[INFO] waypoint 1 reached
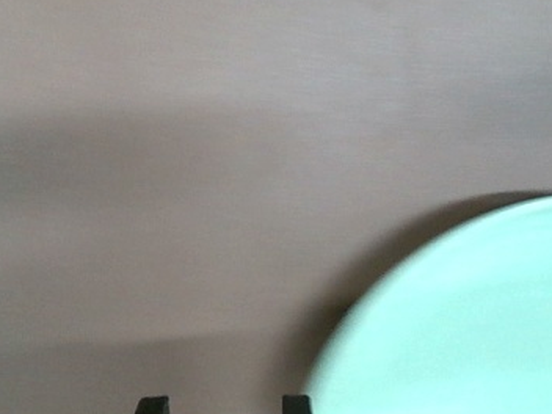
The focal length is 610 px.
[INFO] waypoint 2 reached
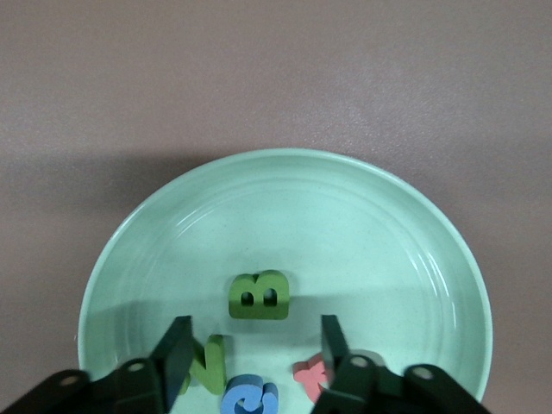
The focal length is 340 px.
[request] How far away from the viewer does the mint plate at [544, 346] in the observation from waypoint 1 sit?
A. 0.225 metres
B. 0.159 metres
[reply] A. 0.225 metres
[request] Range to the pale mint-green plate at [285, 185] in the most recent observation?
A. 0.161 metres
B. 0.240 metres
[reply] A. 0.161 metres
